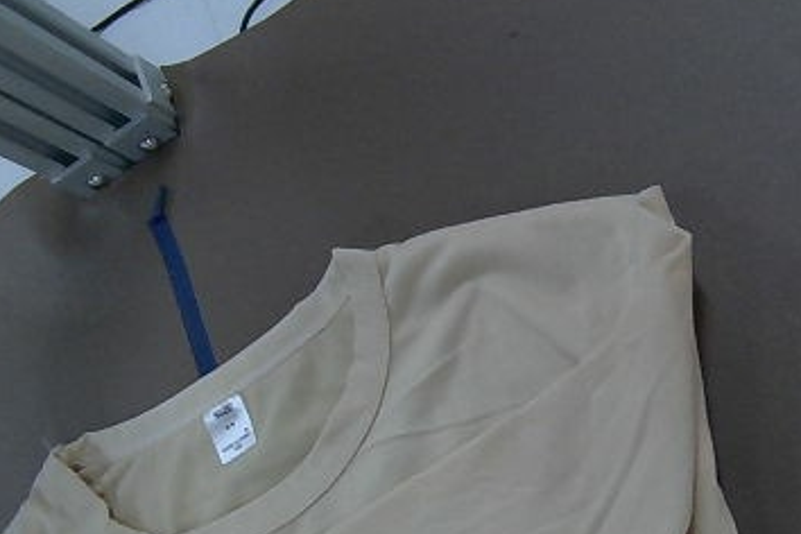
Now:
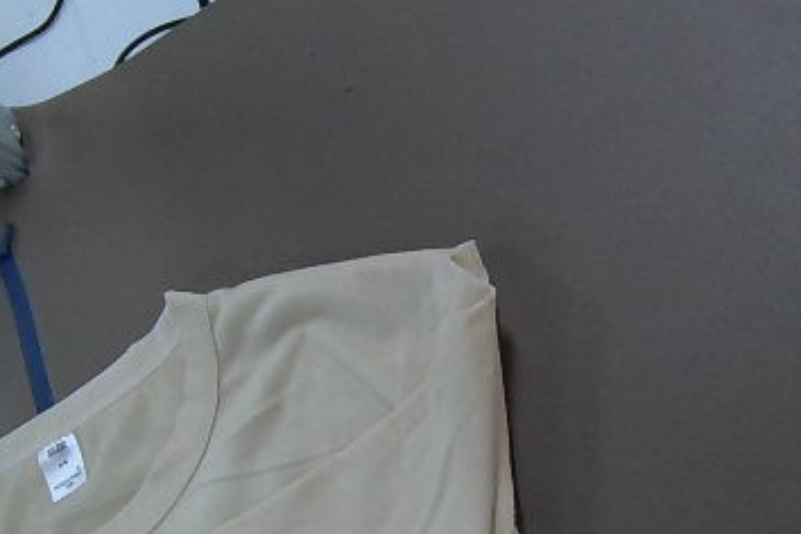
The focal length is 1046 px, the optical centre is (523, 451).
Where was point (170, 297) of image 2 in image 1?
[337, 254]
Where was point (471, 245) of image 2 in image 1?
[656, 190]
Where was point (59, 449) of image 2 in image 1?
[226, 411]
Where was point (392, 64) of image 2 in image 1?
[558, 5]
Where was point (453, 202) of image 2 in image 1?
[631, 147]
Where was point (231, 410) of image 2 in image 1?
[403, 367]
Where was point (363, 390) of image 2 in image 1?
[542, 343]
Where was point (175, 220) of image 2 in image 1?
[334, 176]
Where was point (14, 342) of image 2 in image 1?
[172, 305]
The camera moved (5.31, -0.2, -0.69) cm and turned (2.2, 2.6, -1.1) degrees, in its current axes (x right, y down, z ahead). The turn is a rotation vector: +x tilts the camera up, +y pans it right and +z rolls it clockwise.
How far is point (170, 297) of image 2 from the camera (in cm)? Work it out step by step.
Same point in image 1: (337, 254)
Lens distortion: small
Corrected for the turn = (337, 254) rotated by (-2.2, -2.6, 1.1) degrees = (292, 290)
Parallax in x = 292 − 170 = 122 px
Pixels from centre = 292 − 523 = -231 px
Depth = (focal length × move right − pixels from centre × move ahead) / parallax = (1046 × 5.31 − (-231) × (-0.69)) / 122 = (5554.26 − 159.39) / 122 = 5394.87 / 122 = 44.2 cm
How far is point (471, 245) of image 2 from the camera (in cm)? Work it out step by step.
Same point in image 1: (656, 190)
Lens distortion: small
Corrected for the turn = (656, 190) rotated by (-2.2, -2.6, 1.1) degrees = (612, 236)
Parallax in x = 612 − 471 = 141 px
Pixels from centre = 612 − 523 = 89 px
Depth = (focal length × move right − pixels from centre × move ahead) / parallax = (1046 × 5.31 − 89 × (-0.69)) / 141 = (5554.26 − (-61.41)) / 141 = 5615.67 / 141 = 39.8 cm
